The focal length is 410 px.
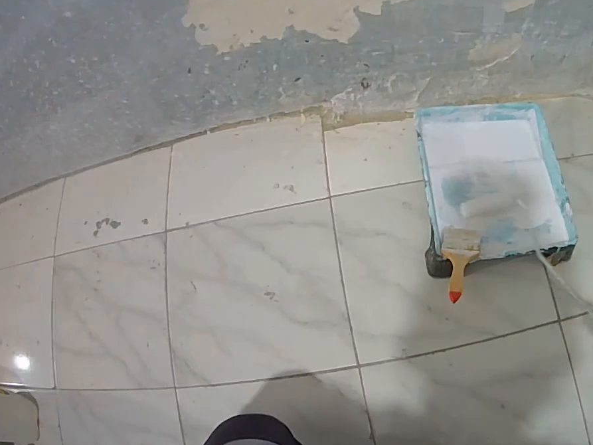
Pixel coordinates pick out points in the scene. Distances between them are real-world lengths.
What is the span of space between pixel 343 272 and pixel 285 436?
37.0 centimetres

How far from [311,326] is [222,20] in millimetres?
606

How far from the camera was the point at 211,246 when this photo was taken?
35.64 inches

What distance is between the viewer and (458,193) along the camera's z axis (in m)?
0.76

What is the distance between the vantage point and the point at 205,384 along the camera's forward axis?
2.594 feet

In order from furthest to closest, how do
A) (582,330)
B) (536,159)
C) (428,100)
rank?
(428,100) > (536,159) > (582,330)

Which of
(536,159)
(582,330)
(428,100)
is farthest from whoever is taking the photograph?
(428,100)

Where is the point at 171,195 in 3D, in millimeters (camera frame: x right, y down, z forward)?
(-313, -63, 983)

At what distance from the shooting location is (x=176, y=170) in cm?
100.5

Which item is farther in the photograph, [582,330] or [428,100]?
[428,100]

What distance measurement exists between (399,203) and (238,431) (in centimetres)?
54.5

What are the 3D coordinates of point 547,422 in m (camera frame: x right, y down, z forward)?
(0.442, 0.390, 0.599)

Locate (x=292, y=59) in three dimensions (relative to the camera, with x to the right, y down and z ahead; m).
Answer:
(-0.024, -0.334, 0.813)

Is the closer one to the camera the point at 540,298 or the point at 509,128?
the point at 540,298

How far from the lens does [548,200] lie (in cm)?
69.6

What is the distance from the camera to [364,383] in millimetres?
716

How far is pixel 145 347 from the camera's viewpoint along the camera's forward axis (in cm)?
83.8

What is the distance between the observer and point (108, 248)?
0.97 meters

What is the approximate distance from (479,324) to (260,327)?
427 millimetres

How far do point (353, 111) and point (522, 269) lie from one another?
20.33 inches

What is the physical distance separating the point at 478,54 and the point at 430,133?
219 millimetres

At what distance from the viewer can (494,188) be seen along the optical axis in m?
0.74

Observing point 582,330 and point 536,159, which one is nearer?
point 582,330
